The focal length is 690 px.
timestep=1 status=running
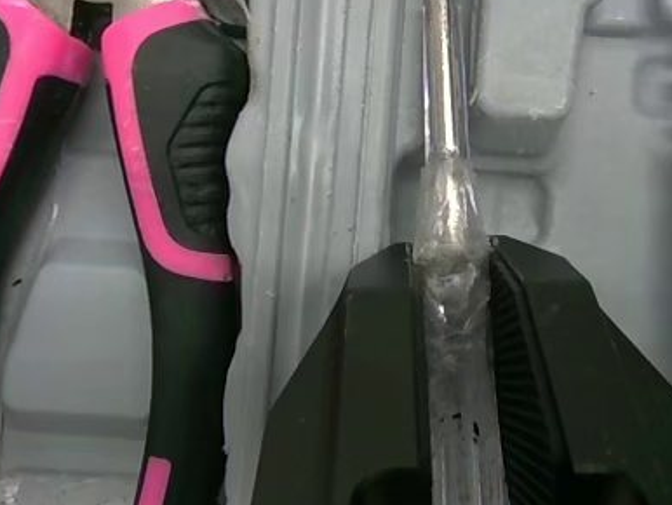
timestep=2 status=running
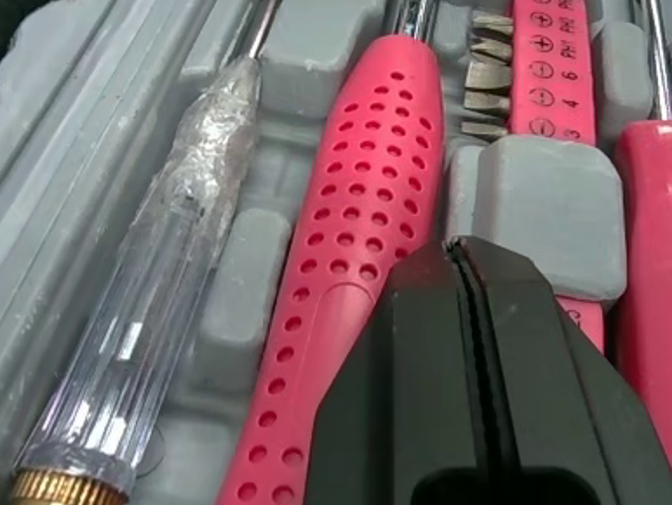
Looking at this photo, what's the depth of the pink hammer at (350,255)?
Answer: About 4.0 in.
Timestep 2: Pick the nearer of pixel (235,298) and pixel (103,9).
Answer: Pixel (235,298).
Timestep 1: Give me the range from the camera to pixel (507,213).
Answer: About 4.5 in.
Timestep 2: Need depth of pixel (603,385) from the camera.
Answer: About 2.5 in.
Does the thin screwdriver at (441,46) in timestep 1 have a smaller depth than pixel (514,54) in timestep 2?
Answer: Yep.
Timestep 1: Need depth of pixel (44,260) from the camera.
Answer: About 4.8 in.
